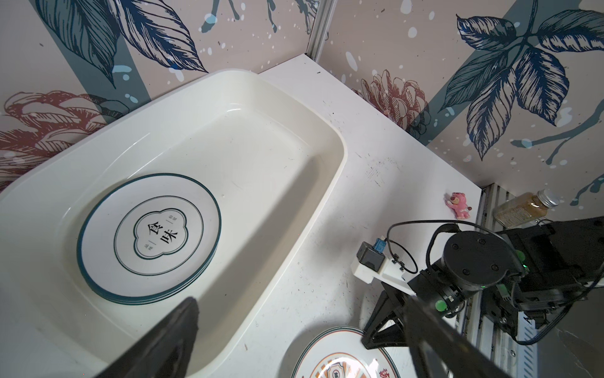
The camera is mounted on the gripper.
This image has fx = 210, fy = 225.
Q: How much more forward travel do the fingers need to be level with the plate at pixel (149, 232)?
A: Close to 19.8 centimeters.
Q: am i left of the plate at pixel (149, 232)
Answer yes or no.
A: no
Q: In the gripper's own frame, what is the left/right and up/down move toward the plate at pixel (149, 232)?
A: Shift 22.5 centimeters left and 11.8 centimeters down.
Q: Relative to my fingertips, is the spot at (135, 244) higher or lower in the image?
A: In the image, the spot at (135, 244) appears higher than the fingertips.
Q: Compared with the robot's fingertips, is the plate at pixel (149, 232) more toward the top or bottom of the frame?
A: The plate at pixel (149, 232) is nearer the top of the frame than the robot's fingertips.
